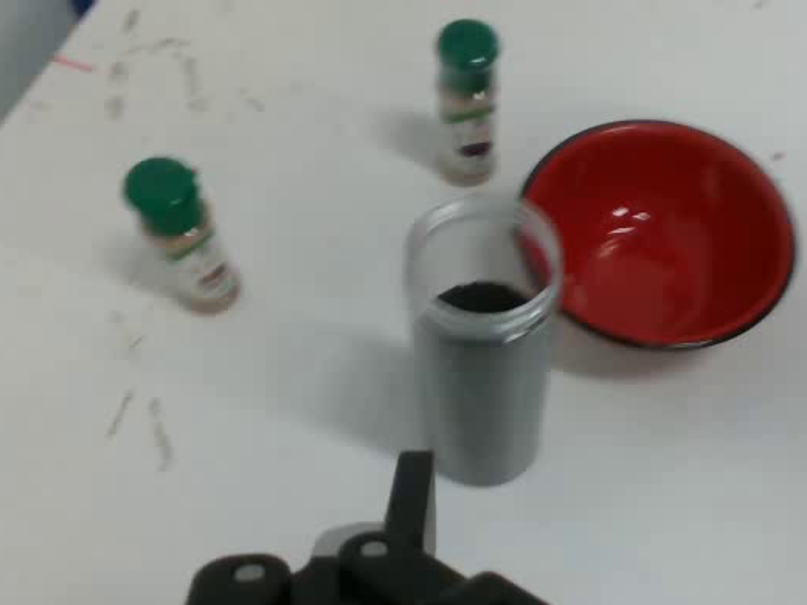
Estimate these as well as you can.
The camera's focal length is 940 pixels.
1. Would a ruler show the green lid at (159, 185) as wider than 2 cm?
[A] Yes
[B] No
A
